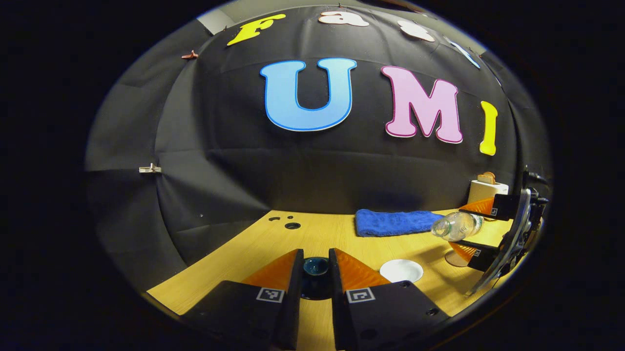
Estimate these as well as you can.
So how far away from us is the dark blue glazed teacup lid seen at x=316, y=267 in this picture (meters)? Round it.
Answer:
0.12 m
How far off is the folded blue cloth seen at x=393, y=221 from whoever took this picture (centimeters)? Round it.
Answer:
47 cm
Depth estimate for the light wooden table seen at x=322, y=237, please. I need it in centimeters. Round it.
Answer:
44 cm
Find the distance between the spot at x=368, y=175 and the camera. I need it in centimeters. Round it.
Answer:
50 cm
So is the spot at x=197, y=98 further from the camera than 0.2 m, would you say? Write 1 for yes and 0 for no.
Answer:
1
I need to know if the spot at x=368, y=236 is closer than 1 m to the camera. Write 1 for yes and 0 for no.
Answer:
1
